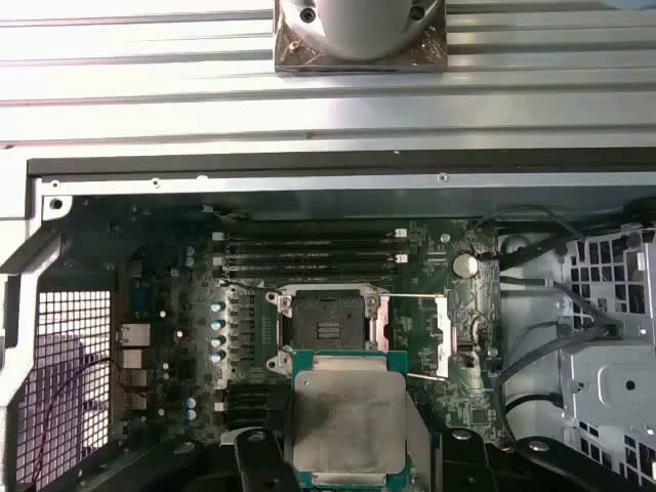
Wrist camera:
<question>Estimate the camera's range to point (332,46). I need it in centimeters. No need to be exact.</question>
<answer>It's 35 cm away.</answer>
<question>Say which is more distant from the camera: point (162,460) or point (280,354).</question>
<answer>Point (280,354) is further away.</answer>
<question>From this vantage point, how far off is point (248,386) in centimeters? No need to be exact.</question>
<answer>Point (248,386) sits about 33 cm away.</answer>
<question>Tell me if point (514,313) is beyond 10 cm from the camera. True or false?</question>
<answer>True</answer>
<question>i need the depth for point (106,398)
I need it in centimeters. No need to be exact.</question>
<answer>About 30 cm from the camera.</answer>
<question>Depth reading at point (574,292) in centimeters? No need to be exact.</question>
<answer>Roughly 34 cm from the viewpoint.</answer>
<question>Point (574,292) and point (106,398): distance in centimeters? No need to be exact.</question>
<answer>Approximately 38 cm.</answer>
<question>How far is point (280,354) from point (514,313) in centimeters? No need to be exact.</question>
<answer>Roughly 20 cm in a straight line.</answer>
